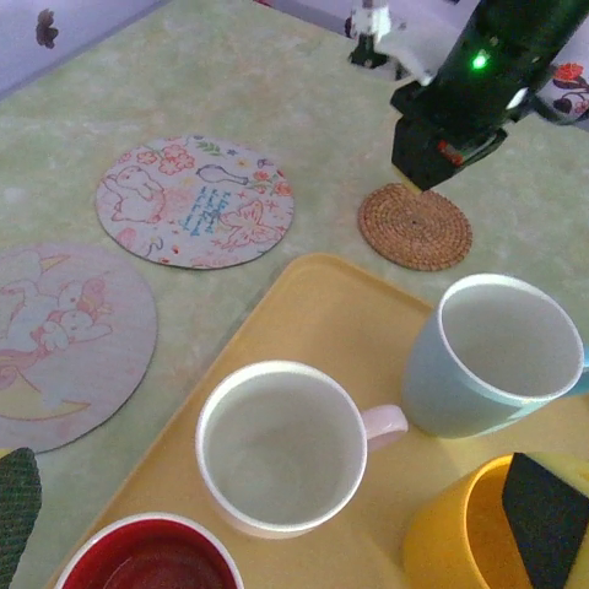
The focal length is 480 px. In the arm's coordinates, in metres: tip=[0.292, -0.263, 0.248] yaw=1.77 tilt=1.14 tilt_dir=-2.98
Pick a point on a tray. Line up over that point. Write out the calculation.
Tray: pixel (328, 315)
Spot straight below the gripper: (242, 573)
Offset right in the image ≈ 0.061 m
Offset up in the image ≈ 0.182 m
Image right, in the arm's axes = (cos(yaw), sin(yaw)) = (cos(1.77), sin(1.77)) = (-0.198, 0.980)
Image up, in the arm's axes = (-sin(yaw), cos(yaw)) = (-0.980, -0.198)
Move = offset right × image right + offset up × image up = 0.061 × (-0.198, 0.980) + 0.182 × (-0.980, -0.198) = (-0.190, 0.024) m
Goal = tip + move = (0.292, -0.263) + (-0.190, 0.024) = (0.102, -0.239) m
Distance to move = √((-0.190)² + 0.024²) = 0.192 m
Lined up to begin with (within 0.02 m)? 0.192 ≥ 0.02, so no
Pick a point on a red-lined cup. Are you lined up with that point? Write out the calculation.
Red-lined cup: pixel (147, 551)
Spot straight below the gripper: (242, 573)
Offset right in the image ≈ -0.055 m
Offset up in the image ≈ 0.008 m
Image right, in the arm's axes = (cos(yaw), sin(yaw)) = (cos(1.77), sin(1.77)) = (-0.198, 0.980)
Image up, in the arm's axes = (-sin(yaw), cos(yaw)) = (-0.980, -0.198)
Move = offset right × image right + offset up × image up = -0.055 × (-0.198, 0.980) + 0.008 × (-0.980, -0.198) = (0.003, -0.055) m
Goal = tip + move = (0.292, -0.263) + (0.003, -0.055) = (0.295, -0.318) m
Distance to move = √(0.003² + (-0.055)²) = 0.055 m
Lined up (within 0.02 m)? 0.055 ≥ 0.02, so no
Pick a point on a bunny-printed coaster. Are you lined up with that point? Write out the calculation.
Bunny-printed coaster: pixel (192, 201)
Spot straight below the gripper: (242, 573)
Offset right in the image ≈ -0.060 m
Offset up in the image ≈ 0.301 m
Image right, in the arm's axes = (cos(yaw), sin(yaw)) = (cos(1.77), sin(1.77)) = (-0.198, 0.980)
Image up, in the arm's axes = (-sin(yaw), cos(yaw)) = (-0.980, -0.198)
Move = offset right × image right + offset up × image up = -0.060 × (-0.198, 0.980) + 0.301 × (-0.980, -0.198) = (-0.283, -0.118) m
Goal = tip + move = (0.292, -0.263) + (-0.283, -0.118) = (0.009, -0.381) m
Distance to move = √((-0.283)² + (-0.118)²) = 0.307 m
Lined up (within 0.02 m)? 0.307 ≥ 0.02, so no
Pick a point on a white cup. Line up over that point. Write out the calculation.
White cup: pixel (284, 438)
Spot straight below the gripper: (242, 573)
Offset right in the image ≈ 0.023 m
Offset up in the image ≈ 0.075 m
Image right, in the arm's axes = (cos(yaw), sin(yaw)) = (cos(1.77), sin(1.77)) = (-0.198, 0.980)
Image up, in the arm's axes = (-sin(yaw), cos(yaw)) = (-0.980, -0.198)
Move = offset right × image right + offset up × image up = 0.023 × (-0.198, 0.980) + 0.075 × (-0.980, -0.198) = (-0.078, 0.008) m
Goal = tip + move = (0.292, -0.263) + (-0.078, 0.008) = (0.214, -0.255) m
Distance to move = √((-0.078)² + 0.008²) = 0.078 m
Lined up to begin with (within 0.02 m)? 0.078 ≥ 0.02, so no
